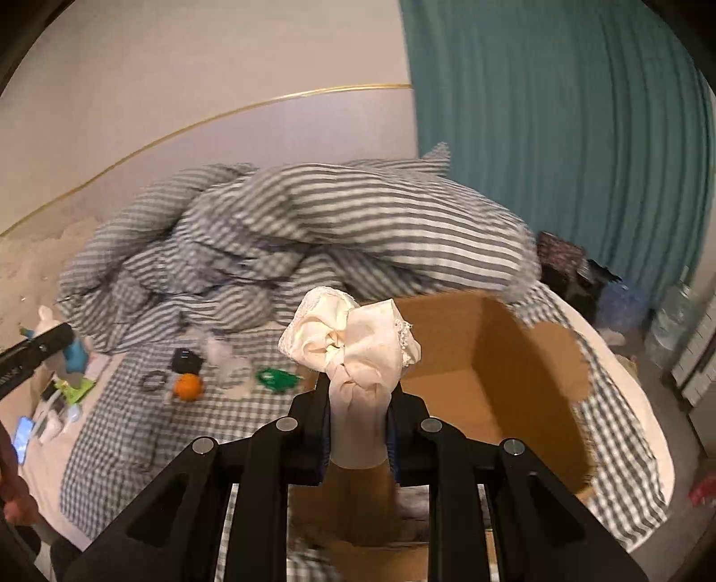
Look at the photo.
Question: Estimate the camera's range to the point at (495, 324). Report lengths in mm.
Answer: approximately 334 mm

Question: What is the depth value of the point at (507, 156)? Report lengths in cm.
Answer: approximately 127.4 cm

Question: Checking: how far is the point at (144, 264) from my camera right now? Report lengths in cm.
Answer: approximately 53.2 cm

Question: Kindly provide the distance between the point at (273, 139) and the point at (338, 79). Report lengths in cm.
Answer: approximately 42.9 cm

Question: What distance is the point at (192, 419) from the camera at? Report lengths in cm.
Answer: approximately 39.3 cm

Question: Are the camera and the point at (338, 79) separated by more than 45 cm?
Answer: yes

